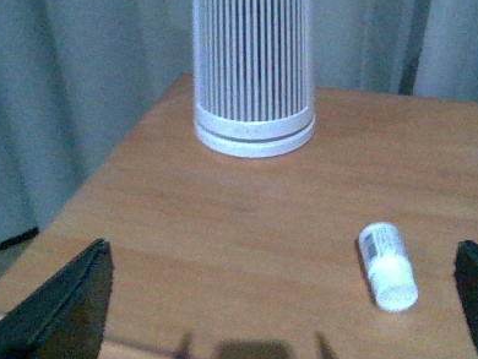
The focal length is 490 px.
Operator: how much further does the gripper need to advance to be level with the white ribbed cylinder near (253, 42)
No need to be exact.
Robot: 13 inches ahead.
